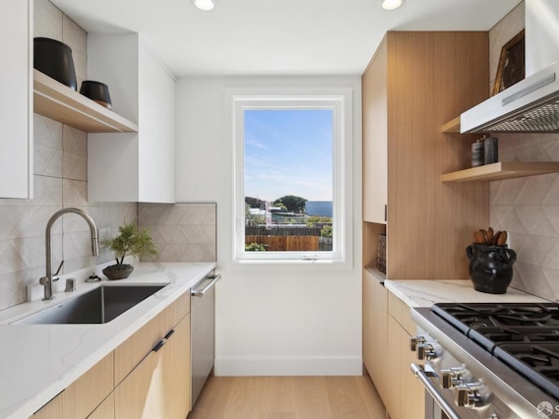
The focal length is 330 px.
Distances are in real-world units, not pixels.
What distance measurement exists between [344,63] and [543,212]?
1548 mm

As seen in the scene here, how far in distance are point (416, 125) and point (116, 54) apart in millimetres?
1823

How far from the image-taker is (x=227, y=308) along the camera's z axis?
8.59ft

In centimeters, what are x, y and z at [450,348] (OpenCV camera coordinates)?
(54, 44, 105)

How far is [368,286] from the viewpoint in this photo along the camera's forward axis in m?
2.42

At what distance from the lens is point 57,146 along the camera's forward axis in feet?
5.71

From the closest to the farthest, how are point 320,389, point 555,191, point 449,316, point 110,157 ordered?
1. point 449,316
2. point 555,191
3. point 110,157
4. point 320,389

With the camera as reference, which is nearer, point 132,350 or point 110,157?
point 132,350

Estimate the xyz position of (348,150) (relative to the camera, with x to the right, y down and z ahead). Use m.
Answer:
(0.54, -0.46, 2.58)

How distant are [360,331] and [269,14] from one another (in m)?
2.27

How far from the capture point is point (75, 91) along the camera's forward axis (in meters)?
1.44

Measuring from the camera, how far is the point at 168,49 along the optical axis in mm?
2188

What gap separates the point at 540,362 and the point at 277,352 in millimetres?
2035

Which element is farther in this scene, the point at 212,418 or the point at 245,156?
the point at 245,156

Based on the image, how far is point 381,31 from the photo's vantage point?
1.95 metres

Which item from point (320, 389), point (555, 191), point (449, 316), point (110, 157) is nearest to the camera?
point (449, 316)

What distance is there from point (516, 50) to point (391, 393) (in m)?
1.95

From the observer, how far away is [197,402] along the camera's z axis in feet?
7.42

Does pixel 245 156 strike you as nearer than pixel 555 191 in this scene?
No

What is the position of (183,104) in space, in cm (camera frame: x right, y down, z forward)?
(-75, -83, 265)

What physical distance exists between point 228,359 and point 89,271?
1.25m

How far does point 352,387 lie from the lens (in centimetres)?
242

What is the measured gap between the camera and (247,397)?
231 centimetres
